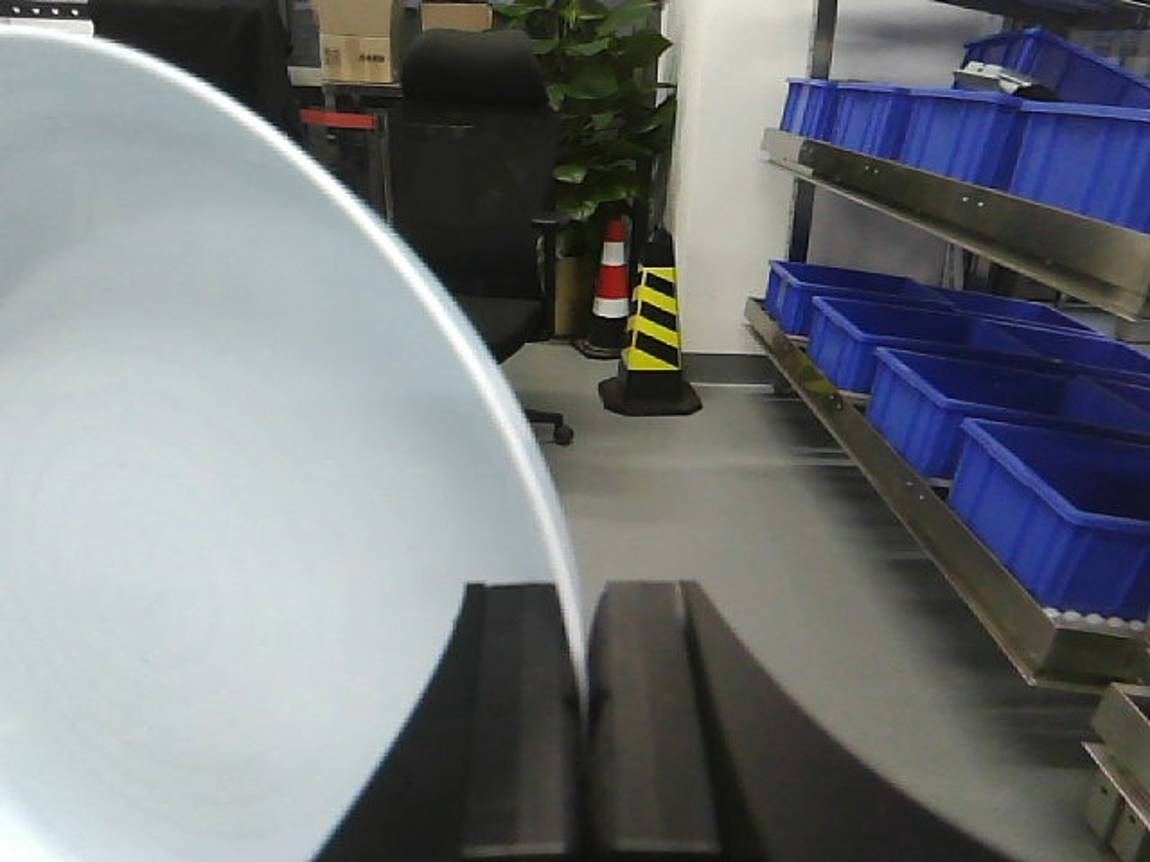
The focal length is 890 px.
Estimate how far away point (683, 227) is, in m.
2.978
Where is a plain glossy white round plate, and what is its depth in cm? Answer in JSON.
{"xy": [270, 457], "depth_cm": 16.8}
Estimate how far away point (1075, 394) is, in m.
1.973
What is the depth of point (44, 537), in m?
0.170
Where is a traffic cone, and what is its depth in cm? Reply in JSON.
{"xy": [604, 340], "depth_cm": 338.4}
